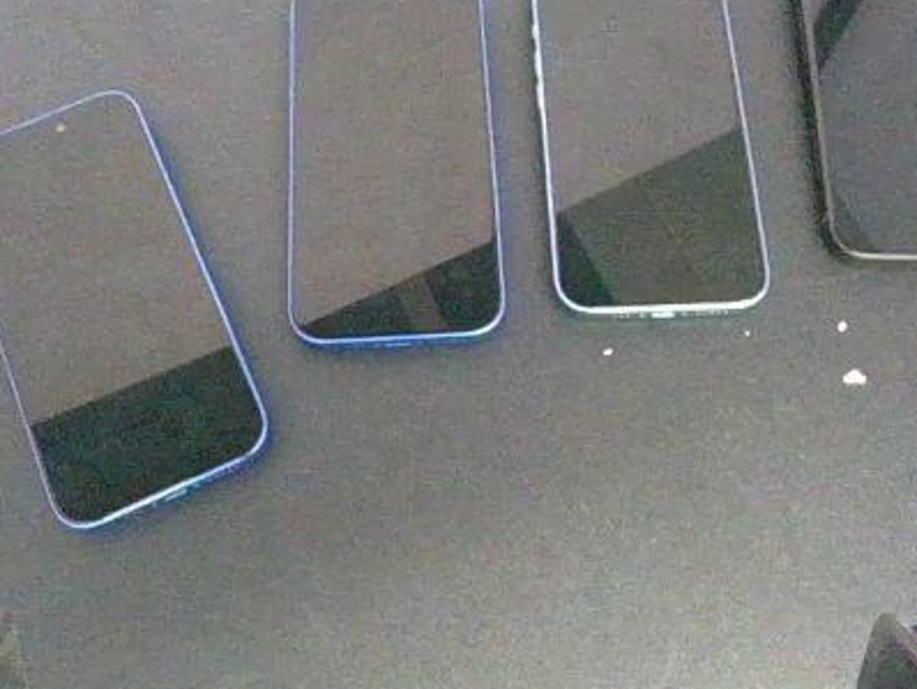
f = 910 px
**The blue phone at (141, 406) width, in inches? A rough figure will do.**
approximately 3 in

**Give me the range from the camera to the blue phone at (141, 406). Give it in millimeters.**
approximately 288 mm

